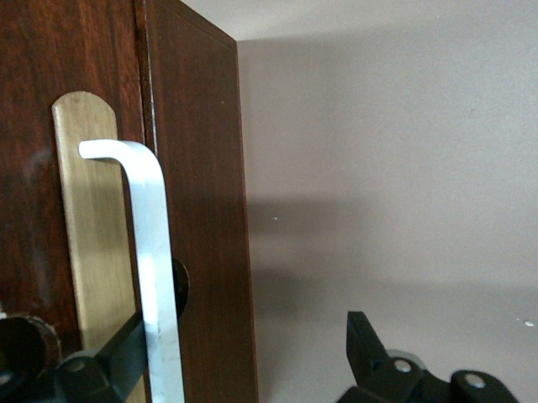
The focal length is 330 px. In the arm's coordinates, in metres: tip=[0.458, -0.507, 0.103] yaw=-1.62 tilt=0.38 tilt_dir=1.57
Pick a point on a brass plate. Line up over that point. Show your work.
Brass plate: pixel (84, 211)
Where the gripper would land: (310, 265)
Error right in the image ≈ -0.052 m
Error up in the image ≈ 0.065 m
Image right, in the arm's axes = (cos(yaw), sin(yaw)) = (cos(-1.62), sin(-1.62)) = (-0.049, -0.999)
Image up, in the arm's axes = (-sin(yaw), cos(yaw)) = (0.999, -0.049)
Move = error right · image right + error up · image up = -0.052 · (-0.049, -0.999) + 0.065 · (0.999, -0.049) = (0.067, 0.049) m
New position = tip + move = (0.458, -0.507) + (0.067, 0.049) = (0.525, -0.458) m
Length of the move = √(0.067² + 0.049²) = 0.083 m
Already lined up (within 0.02 m)? 0.083 ≥ 0.02, so no
